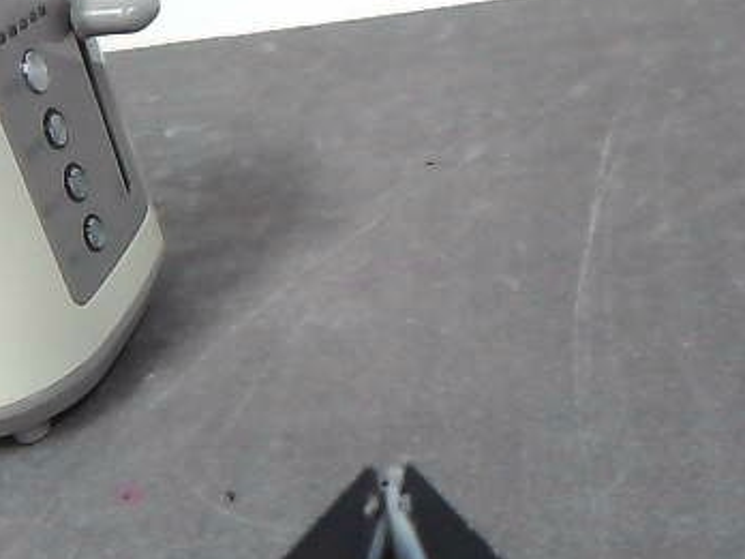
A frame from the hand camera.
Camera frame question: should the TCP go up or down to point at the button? Up.
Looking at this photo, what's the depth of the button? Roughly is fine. 333 millimeters.
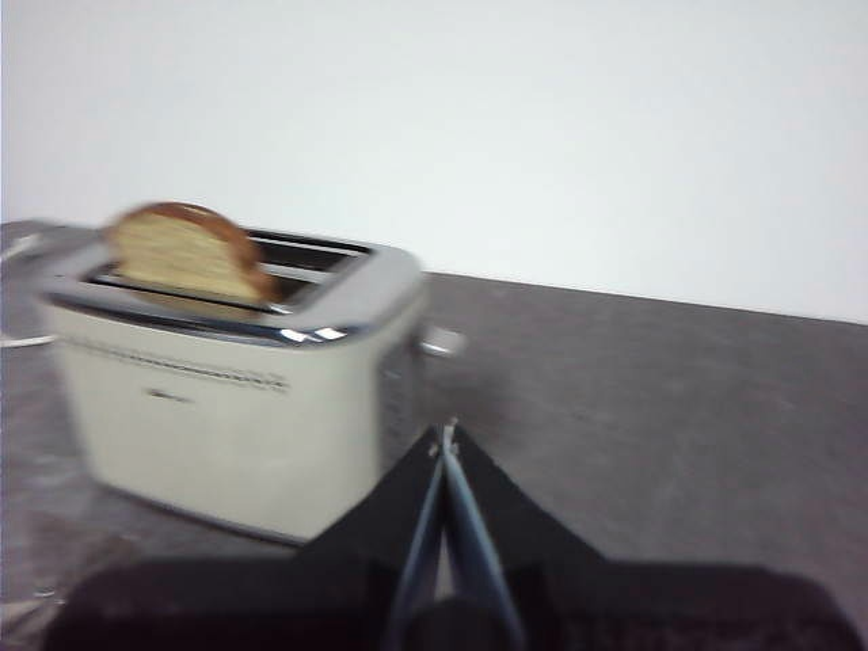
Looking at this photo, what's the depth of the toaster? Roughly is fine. 375 millimeters.
